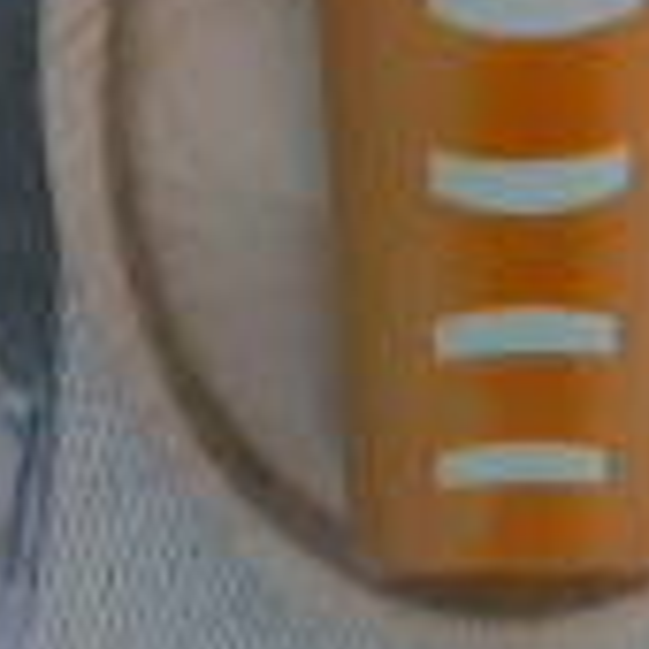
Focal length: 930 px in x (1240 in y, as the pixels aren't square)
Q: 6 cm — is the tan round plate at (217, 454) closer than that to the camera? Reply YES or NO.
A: NO
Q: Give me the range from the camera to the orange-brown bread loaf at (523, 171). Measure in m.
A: around 0.10 m
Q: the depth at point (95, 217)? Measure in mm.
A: around 128 mm
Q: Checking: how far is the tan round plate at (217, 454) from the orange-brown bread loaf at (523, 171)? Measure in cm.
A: around 6 cm
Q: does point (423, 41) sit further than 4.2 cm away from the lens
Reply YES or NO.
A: YES
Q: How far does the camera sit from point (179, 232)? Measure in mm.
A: around 135 mm
